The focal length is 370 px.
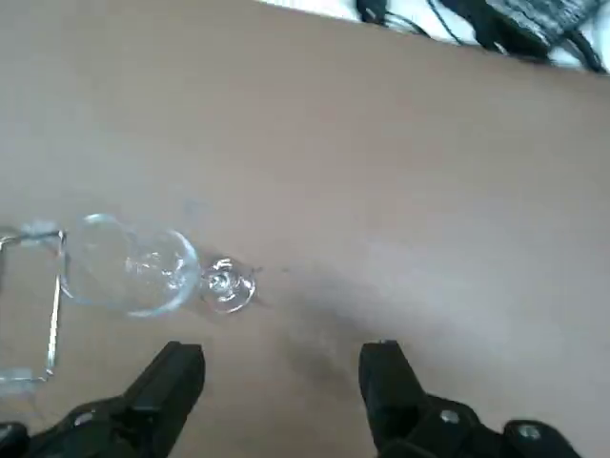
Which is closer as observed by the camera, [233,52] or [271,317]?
[271,317]

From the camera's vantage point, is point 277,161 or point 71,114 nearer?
point 277,161

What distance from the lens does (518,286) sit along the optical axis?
0.356 metres

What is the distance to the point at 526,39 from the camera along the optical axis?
1.287ft

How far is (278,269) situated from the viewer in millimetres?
426

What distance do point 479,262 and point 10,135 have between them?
2.378 ft

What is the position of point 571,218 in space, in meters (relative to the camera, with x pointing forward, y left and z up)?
(0.356, -0.257, 0.015)

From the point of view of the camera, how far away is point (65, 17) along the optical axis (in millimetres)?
623

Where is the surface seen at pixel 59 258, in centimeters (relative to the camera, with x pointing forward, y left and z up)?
(51.5, 35.0, -3.5)

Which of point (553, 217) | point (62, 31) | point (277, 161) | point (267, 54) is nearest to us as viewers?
point (553, 217)

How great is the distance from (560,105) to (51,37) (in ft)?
2.509

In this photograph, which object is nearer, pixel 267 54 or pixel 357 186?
pixel 357 186

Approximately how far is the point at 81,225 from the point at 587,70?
0.645m

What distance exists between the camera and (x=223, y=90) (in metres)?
0.501

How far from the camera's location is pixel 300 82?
471 millimetres

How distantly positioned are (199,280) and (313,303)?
0.479ft

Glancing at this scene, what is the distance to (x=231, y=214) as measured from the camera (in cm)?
45.8

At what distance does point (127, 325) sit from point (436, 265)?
1.247ft

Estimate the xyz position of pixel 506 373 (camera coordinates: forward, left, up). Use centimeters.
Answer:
(34.4, -18.7, -13.2)

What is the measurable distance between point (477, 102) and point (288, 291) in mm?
297

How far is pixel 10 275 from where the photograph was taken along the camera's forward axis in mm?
532

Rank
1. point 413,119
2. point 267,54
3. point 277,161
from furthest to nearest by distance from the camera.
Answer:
point 267,54 > point 277,161 > point 413,119

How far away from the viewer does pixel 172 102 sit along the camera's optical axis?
1.709ft
